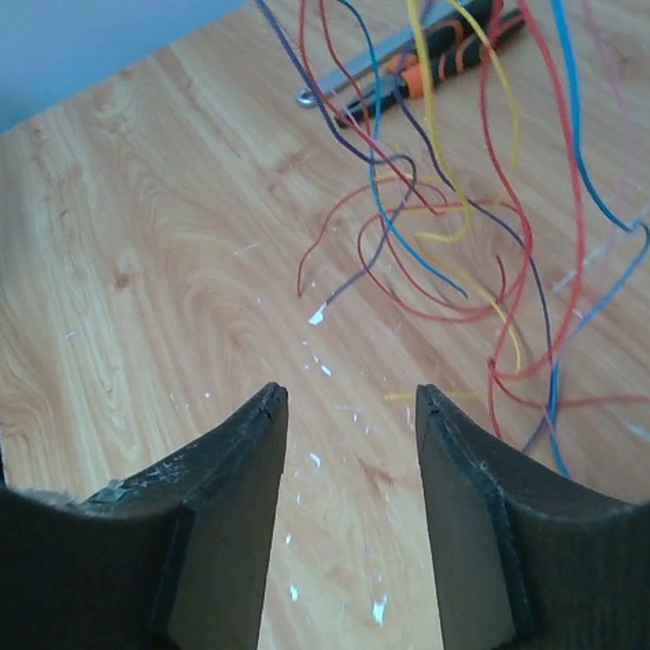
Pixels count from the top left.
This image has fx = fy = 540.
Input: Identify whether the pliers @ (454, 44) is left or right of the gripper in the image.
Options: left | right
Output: right
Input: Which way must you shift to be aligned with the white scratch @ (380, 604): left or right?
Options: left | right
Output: right
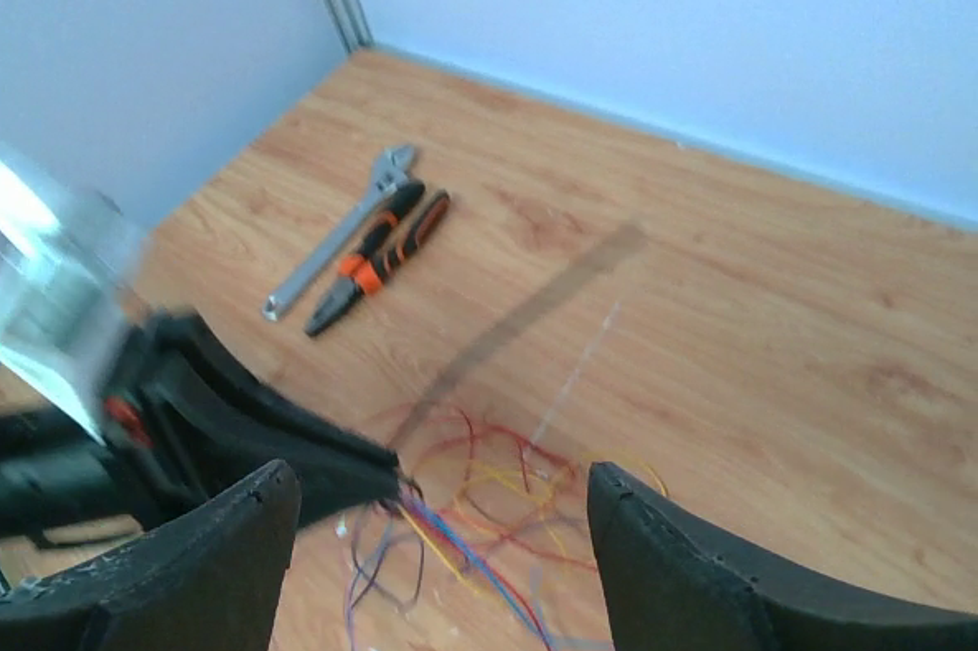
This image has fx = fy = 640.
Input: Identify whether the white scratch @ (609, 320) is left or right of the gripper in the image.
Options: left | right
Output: right
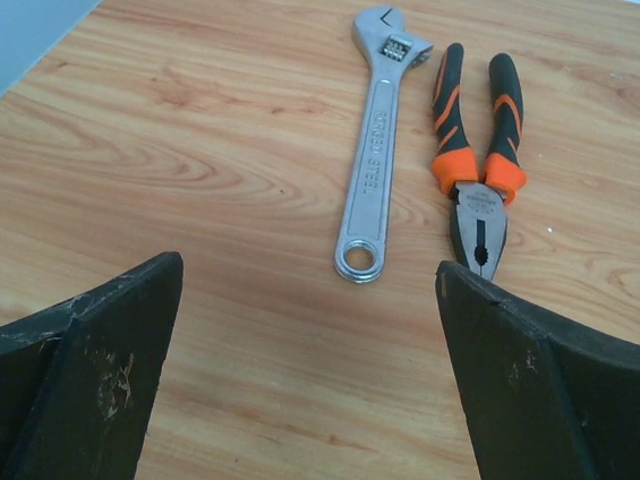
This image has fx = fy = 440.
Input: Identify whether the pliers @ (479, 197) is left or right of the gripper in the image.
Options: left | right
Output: right
